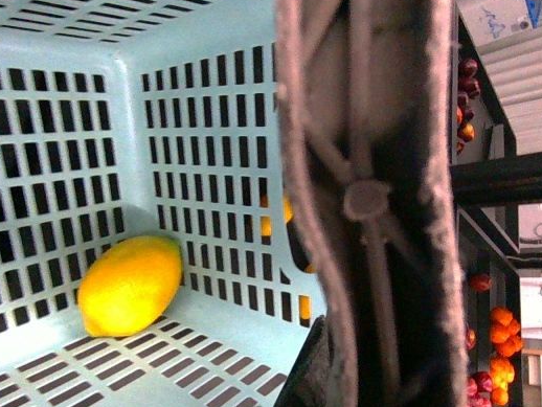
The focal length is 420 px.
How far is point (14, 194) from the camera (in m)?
0.270
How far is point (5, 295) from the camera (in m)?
0.275
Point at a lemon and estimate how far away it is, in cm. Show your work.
Position in the image: (131, 285)
Edges: (80, 285), (179, 285)
Span in the image = 179 - 80 = 99 px
Physical span ~ 7.0 cm
Depth = focal length * physical span / span in the image = 420 * 7.0 / 99 = 29.7 cm
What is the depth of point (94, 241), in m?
0.315
